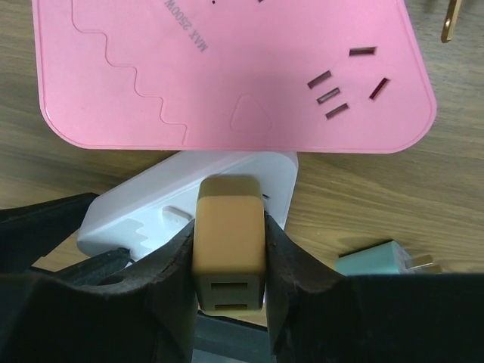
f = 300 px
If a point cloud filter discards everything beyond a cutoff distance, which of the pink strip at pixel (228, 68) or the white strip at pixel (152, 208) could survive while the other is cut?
the pink strip

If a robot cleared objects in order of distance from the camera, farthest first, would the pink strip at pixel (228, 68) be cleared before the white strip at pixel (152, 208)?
no

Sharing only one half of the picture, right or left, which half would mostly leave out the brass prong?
left

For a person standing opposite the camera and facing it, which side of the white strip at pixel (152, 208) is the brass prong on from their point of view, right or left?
left

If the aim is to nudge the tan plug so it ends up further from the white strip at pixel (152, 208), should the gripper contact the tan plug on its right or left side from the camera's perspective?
left

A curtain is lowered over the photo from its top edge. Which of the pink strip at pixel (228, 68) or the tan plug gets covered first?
the pink strip

